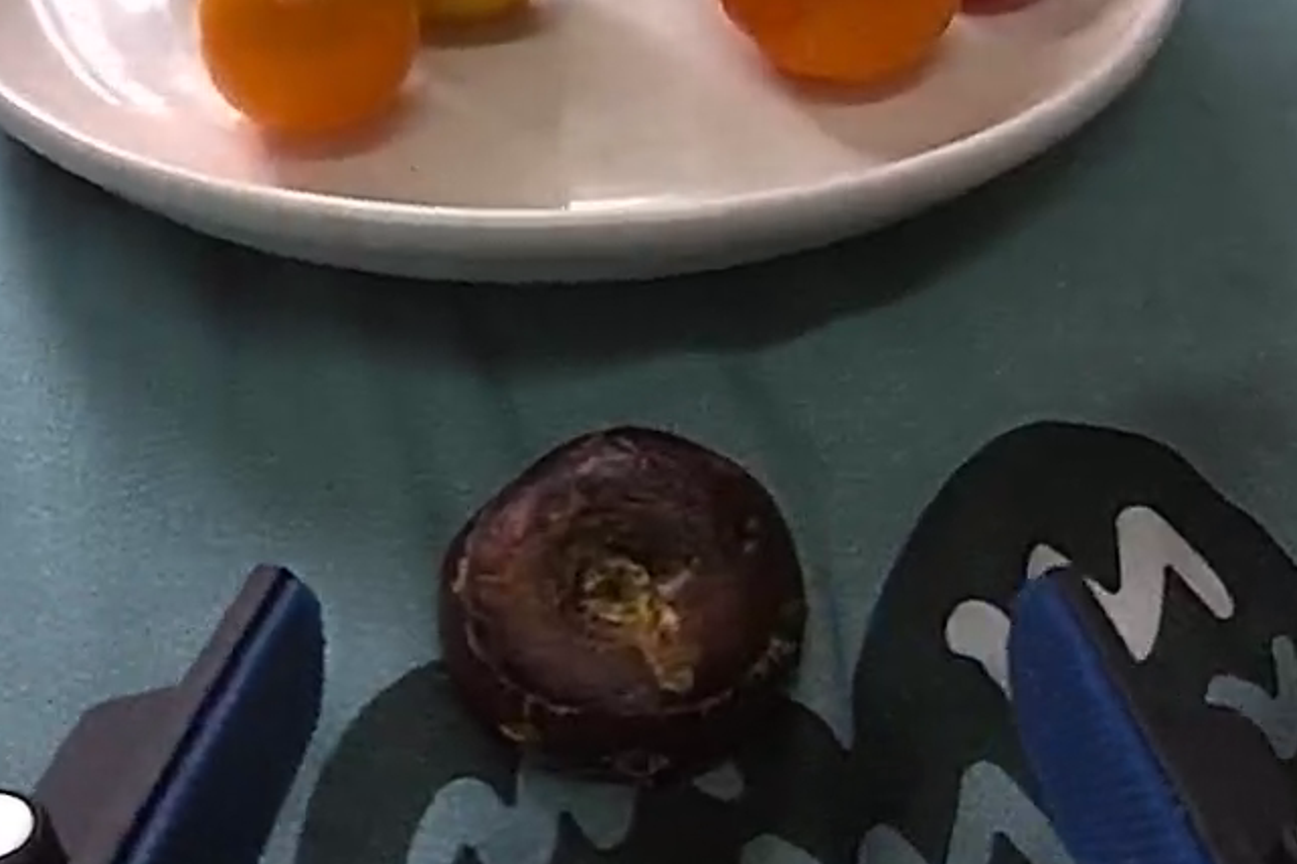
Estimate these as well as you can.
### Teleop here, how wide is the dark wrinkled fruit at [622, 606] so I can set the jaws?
0.041 m

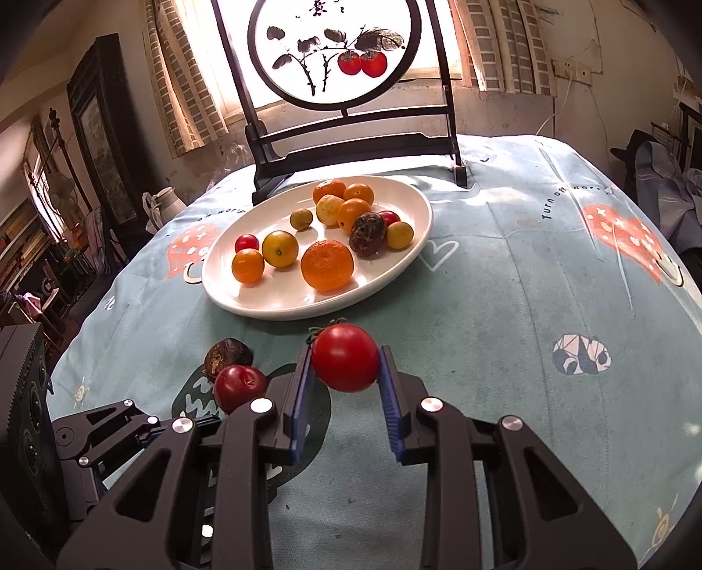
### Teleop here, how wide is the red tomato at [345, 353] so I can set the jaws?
0.028 m

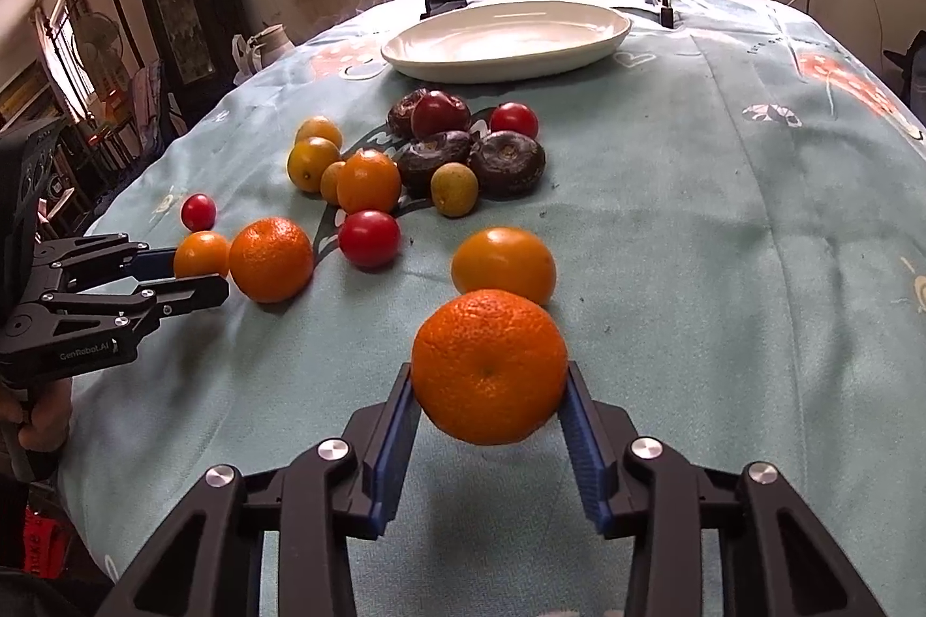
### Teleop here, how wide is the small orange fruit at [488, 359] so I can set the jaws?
0.041 m

